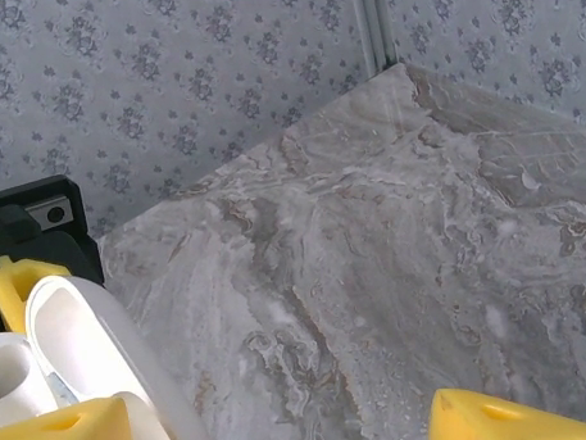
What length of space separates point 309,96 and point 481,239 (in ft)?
1.434

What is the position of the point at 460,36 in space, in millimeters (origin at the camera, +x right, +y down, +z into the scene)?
(227, -248, 687)

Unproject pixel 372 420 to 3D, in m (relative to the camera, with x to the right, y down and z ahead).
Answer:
(0.062, 0.155, 0.388)

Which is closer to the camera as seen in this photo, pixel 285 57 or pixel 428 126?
pixel 428 126

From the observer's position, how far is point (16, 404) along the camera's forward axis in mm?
108

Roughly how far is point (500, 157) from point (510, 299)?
0.200 metres

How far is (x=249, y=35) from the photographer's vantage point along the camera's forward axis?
0.732m

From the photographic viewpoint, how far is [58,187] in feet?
0.579

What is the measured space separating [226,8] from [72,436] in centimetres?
70.8

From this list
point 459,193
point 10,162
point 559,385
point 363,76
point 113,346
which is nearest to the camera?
point 113,346

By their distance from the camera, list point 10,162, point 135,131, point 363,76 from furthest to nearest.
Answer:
point 363,76
point 135,131
point 10,162

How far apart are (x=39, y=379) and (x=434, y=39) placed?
0.740 m

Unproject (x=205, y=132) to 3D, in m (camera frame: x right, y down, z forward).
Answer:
(-0.134, -0.134, 0.768)

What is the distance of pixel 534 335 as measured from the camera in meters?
0.402

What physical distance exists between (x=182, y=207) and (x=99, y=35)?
244mm

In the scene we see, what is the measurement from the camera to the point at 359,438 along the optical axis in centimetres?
38.0

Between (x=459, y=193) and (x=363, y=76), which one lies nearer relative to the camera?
(x=459, y=193)

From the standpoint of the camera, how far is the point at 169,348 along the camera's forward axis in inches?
19.70

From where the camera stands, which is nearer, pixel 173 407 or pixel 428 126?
pixel 173 407

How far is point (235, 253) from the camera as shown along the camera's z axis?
0.578 metres

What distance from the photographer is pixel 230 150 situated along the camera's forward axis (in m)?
0.803

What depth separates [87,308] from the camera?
0.104 meters

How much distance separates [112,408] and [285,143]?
0.656 metres
